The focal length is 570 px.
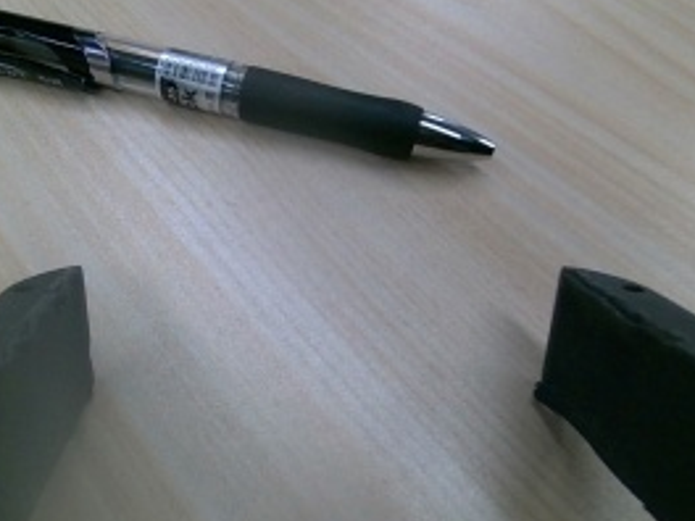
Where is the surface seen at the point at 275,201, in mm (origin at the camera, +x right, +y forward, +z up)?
(-16, 123, 13)

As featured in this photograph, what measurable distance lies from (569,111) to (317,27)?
0.066 meters

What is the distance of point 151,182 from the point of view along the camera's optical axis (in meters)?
0.122

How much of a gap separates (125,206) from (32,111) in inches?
1.46

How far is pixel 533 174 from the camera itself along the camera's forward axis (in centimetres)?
13.5

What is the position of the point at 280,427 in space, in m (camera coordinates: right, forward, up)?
(-0.012, 0.100, -0.029)

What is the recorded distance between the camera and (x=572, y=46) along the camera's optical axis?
15.8 centimetres

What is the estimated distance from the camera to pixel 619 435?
80mm

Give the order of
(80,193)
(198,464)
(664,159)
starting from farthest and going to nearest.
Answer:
(664,159) > (80,193) > (198,464)

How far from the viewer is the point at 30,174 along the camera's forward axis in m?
0.119

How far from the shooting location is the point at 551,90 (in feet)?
0.488

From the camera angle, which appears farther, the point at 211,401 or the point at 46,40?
the point at 46,40

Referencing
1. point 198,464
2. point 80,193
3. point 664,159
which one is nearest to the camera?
point 198,464

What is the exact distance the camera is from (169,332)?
0.106 meters

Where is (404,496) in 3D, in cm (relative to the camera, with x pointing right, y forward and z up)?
(0.9, 9.7, -3.9)

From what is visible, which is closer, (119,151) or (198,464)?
(198,464)

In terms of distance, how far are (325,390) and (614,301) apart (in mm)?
49

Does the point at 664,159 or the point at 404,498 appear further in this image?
the point at 664,159

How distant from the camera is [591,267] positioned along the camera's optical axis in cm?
12.5

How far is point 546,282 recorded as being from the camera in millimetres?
122

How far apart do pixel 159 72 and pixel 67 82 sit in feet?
0.079

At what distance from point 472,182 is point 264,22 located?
0.229 feet
